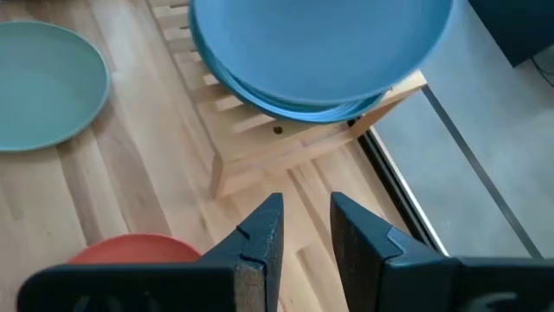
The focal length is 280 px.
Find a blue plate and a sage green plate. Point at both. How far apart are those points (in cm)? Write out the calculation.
Blue plate: at (320, 52), depth ~ 22.6 cm
Sage green plate: at (54, 74), depth ~ 37.8 cm
Offset in the image plane ~ 34.2 cm
Depth offset = 37.8 - 22.6 = 15.2 cm
Distance = sqrt(offset in the image plane**2 + depth offset**2) = sqrt(34.2**2 + 15.2**2) = 37.4 cm
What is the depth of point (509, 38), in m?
2.146
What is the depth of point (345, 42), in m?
0.224
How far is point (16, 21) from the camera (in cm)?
37.5
